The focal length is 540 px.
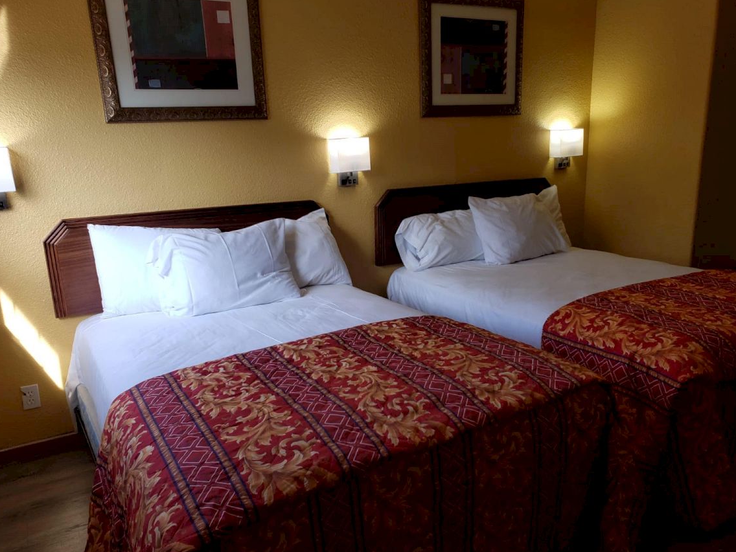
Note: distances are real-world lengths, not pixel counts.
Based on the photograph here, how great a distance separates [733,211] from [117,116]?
11.8 ft

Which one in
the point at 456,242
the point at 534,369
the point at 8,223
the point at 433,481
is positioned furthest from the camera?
the point at 456,242

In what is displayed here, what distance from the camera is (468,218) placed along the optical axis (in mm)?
3184

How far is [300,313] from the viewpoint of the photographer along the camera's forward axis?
220 cm

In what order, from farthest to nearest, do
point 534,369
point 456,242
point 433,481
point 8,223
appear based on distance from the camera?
point 456,242, point 8,223, point 534,369, point 433,481

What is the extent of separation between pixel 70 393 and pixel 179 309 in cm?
65

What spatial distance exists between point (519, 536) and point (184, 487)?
0.88 meters

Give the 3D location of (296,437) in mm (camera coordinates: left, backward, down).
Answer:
(164, -1222, 369)

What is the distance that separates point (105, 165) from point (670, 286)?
8.43 feet

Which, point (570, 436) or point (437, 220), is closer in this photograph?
point (570, 436)

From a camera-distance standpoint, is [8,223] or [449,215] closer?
[8,223]

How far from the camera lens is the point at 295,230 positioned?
2.68 metres

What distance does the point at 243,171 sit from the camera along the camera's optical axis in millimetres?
2688

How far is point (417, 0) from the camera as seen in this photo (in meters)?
3.00

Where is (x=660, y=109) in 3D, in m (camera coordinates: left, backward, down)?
(-1.82, -3.36, -1.03)

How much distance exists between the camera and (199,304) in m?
2.19

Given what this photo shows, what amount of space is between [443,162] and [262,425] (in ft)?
7.79

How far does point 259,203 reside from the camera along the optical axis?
9.01ft

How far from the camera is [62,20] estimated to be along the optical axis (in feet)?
7.26

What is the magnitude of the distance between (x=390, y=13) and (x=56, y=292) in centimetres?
221

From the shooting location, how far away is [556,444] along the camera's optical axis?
4.67 feet

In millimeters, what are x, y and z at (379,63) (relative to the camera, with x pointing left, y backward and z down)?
(-62, -2960, -1170)

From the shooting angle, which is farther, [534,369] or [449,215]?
[449,215]
